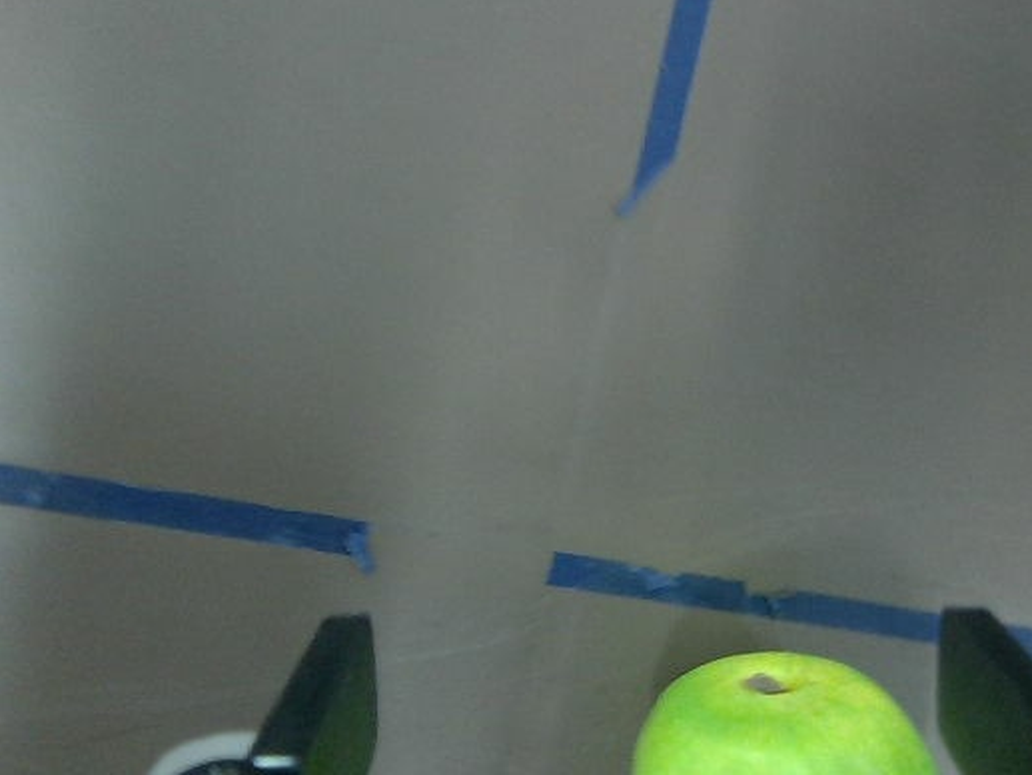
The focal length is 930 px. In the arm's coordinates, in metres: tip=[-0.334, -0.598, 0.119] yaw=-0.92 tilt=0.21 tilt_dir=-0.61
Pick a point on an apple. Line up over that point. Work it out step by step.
Apple: pixel (757, 714)
Where the gripper would land: (543, 470)
Gap right in the picture ≈ 0.052 m
Gap up in the picture ≈ -0.062 m
Picture right, in the arm's axes = (cos(yaw), sin(yaw)) = (cos(-0.92), sin(-0.92)) = (0.606, -0.796)
Picture up, in the arm's axes = (-sin(yaw), cos(yaw)) = (0.796, 0.606)
Move = gap right × picture right + gap up × picture up = 0.052 × (0.606, -0.796) + (-0.062) × (0.796, 0.606) = (-0.018, -0.079) m
New position = tip + move = (-0.334, -0.598) + (-0.018, -0.079) = (-0.352, -0.677) m
Length of the move = √((-0.018)² + (-0.079)²) = 0.081 m
Lined up to begin with (within 0.02 m)? 0.081 ≥ 0.02, so no
